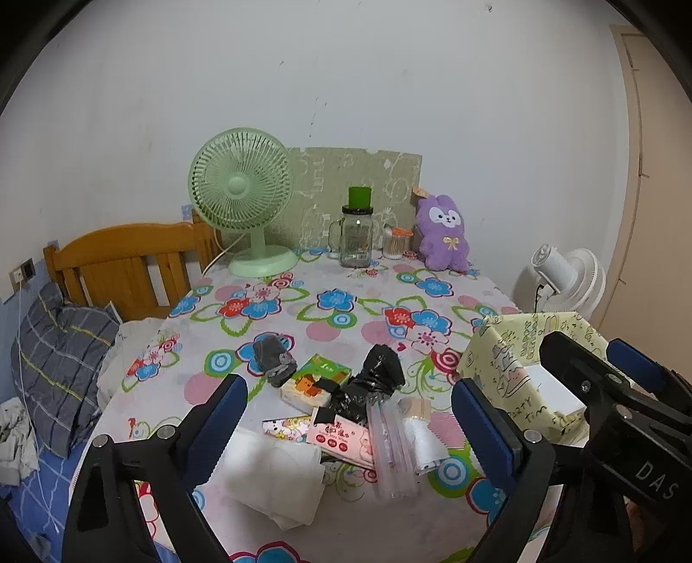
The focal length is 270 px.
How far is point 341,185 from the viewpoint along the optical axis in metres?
0.662

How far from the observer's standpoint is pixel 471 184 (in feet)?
2.210

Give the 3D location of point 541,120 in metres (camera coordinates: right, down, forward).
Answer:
(0.643, -0.611, 0.552)

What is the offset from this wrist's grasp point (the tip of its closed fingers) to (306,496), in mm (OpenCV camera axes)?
(-33, 117, 36)

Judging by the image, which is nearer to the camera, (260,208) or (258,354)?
(258,354)

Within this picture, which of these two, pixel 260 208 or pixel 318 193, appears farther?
pixel 318 193

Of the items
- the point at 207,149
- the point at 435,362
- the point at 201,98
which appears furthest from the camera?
the point at 201,98

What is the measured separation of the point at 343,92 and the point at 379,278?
497 millimetres

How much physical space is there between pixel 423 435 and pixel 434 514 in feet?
0.272

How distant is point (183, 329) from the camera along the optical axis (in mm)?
388

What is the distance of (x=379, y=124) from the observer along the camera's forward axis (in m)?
0.583

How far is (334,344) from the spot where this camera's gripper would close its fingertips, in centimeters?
25.3

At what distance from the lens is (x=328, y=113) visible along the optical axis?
55.9cm

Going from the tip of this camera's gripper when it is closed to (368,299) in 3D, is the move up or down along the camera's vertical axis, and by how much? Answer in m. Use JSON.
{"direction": "up", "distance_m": 0.041}

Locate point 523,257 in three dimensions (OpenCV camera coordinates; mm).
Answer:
(630, -165, 802)

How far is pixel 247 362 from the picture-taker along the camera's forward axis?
33.9 centimetres

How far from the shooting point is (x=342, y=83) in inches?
20.33

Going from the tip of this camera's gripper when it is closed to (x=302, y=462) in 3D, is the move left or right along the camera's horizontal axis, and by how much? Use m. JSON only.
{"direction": "left", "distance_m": 0.037}

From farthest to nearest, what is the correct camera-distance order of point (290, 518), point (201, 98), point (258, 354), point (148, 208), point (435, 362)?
point (148, 208)
point (201, 98)
point (435, 362)
point (258, 354)
point (290, 518)

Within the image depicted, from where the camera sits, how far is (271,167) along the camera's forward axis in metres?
0.432

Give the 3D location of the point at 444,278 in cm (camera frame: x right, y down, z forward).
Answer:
(22.6, -5.8, 60.0)

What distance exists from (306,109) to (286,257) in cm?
39.6

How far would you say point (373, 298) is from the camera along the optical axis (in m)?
0.502

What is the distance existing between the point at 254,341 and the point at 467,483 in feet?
1.105

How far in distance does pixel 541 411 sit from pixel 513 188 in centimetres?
78.2

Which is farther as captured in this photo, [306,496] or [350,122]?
[350,122]

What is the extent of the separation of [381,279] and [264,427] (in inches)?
16.42
